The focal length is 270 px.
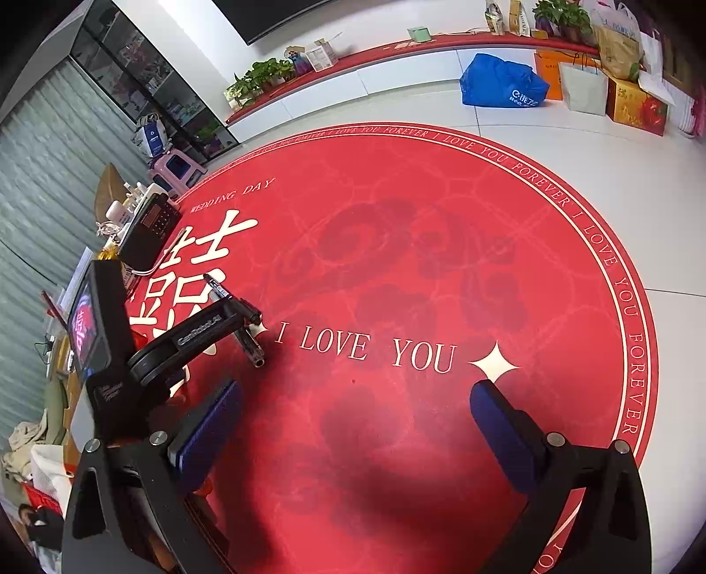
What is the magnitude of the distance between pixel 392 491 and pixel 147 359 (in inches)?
6.52

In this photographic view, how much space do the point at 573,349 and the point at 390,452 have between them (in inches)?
5.15

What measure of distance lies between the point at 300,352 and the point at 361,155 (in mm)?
240

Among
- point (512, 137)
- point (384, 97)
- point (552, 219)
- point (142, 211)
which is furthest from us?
point (384, 97)

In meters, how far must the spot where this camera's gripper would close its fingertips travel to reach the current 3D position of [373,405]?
0.048

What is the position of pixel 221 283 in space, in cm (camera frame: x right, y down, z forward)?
(-15.9, -2.2, 29.5)

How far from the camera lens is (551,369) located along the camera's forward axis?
12.8 cm

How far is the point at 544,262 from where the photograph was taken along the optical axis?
0.157 metres

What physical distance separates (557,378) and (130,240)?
65.1 cm

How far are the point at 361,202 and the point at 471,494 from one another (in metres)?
0.256

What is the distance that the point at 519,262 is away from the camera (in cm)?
16.5

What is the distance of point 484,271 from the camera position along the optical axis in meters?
0.174

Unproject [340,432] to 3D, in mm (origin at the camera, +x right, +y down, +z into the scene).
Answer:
(-10, 86, 165)

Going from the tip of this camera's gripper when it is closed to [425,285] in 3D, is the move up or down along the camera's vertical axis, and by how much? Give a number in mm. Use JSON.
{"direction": "up", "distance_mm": 49}

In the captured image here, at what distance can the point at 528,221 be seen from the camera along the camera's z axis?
17.4 cm

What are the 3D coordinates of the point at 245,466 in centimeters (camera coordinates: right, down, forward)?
(-8.9, 13.3, 17.8)

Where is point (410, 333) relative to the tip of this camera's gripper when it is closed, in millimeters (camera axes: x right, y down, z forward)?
(35, -16, 49)

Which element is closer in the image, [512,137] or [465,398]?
[465,398]

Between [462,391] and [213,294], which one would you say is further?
[213,294]

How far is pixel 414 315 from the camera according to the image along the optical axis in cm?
18.2

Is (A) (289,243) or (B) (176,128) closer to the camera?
(A) (289,243)

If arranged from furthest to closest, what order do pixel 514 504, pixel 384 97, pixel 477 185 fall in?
pixel 384 97, pixel 477 185, pixel 514 504

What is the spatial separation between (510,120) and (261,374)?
4.178 ft

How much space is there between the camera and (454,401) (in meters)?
0.147

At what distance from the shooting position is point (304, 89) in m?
1.244

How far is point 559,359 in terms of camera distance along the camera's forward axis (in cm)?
12.8

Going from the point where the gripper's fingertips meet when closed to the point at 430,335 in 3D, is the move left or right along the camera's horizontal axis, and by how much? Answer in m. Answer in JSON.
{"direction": "right", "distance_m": 0.047}
